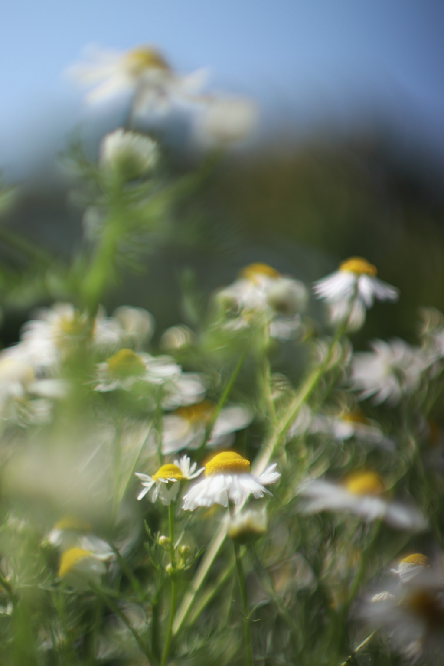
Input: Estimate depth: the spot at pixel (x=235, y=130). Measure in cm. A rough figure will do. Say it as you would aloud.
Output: Thirteen centimetres
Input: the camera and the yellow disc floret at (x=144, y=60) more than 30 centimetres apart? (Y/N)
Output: N
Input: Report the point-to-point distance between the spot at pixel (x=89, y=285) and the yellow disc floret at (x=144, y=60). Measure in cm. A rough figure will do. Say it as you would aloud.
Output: Five centimetres
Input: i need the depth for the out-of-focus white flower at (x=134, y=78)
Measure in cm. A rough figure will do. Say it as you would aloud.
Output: Fifteen centimetres
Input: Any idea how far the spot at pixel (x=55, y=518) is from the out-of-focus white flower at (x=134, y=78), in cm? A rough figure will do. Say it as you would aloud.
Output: Eight centimetres
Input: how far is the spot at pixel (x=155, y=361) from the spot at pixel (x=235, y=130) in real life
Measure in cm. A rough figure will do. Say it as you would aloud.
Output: Four centimetres
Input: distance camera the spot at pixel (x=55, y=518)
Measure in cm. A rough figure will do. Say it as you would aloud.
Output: Thirteen centimetres
